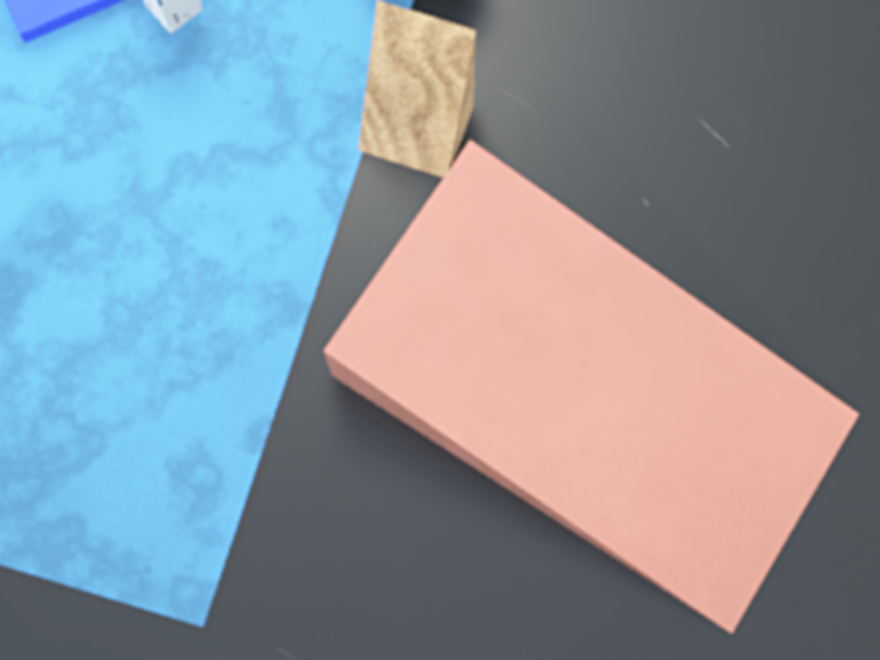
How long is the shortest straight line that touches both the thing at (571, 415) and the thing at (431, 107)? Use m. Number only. 0.008
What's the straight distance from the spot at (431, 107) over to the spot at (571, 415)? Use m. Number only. 0.147
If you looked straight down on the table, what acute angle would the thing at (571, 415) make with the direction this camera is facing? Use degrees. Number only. 55
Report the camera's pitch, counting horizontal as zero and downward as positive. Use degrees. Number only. 75
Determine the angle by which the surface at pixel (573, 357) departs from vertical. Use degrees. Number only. 78
